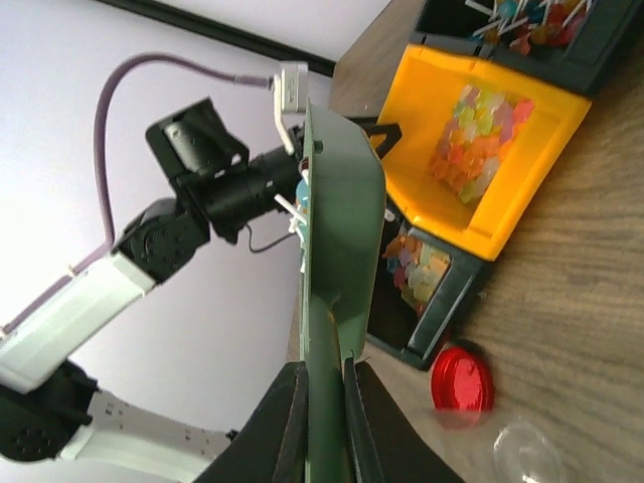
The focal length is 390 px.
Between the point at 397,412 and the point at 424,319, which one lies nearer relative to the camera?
the point at 397,412

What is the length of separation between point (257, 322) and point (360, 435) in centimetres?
82.9

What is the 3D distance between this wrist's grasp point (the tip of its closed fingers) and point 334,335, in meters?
0.01

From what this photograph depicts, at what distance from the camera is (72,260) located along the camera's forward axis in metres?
0.74

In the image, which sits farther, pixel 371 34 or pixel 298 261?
pixel 298 261

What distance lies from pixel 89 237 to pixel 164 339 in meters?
0.25

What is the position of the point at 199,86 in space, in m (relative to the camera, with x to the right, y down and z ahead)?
(-0.254, -0.328, 0.824)

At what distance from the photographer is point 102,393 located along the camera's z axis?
0.46 metres

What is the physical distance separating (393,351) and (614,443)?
16.4 cm

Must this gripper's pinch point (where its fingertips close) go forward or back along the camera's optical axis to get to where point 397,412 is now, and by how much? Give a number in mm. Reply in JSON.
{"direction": "back", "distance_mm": 28}

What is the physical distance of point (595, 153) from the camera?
0.26 metres

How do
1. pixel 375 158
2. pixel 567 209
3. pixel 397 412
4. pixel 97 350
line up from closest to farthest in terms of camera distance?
1. pixel 397 412
2. pixel 375 158
3. pixel 567 209
4. pixel 97 350

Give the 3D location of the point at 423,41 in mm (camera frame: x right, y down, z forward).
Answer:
(91, -176, 343)

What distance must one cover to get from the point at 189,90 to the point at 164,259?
0.57 meters

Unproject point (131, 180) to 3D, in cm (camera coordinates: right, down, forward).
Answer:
(-37.7, -12.2, 78.1)

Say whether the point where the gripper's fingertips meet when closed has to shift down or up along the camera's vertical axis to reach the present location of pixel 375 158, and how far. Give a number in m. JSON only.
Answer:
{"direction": "up", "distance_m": 0.060}

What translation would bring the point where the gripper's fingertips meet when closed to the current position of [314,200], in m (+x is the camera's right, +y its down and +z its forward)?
(-0.003, -0.046, 0.016)

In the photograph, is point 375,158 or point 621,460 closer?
point 375,158

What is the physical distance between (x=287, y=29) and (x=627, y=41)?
0.70 m

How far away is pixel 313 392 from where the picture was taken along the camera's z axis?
0.08 metres

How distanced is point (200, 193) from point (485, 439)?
1.060 feet

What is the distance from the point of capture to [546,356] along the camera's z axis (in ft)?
0.87

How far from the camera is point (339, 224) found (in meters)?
0.11

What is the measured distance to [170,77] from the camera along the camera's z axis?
805mm

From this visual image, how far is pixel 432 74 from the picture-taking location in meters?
0.38

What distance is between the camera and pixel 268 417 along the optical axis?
0.07 meters

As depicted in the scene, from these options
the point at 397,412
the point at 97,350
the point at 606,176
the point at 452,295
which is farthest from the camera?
the point at 97,350
